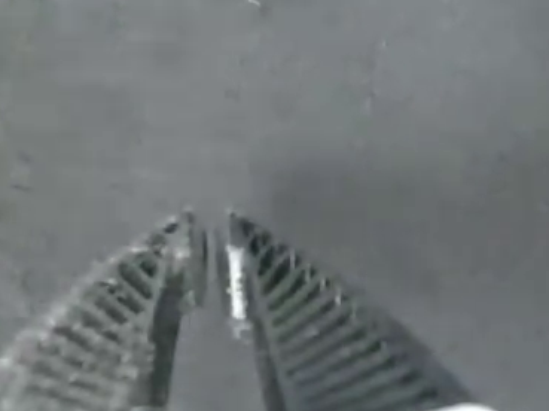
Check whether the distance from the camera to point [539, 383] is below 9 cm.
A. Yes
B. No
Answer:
B
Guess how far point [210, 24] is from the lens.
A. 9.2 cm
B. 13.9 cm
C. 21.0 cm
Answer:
B
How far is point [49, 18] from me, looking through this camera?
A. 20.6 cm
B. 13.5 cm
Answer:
B
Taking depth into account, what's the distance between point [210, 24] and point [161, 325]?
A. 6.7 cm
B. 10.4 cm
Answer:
A
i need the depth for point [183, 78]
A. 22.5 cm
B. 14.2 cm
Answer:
B
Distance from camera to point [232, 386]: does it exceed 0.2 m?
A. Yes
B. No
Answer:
B
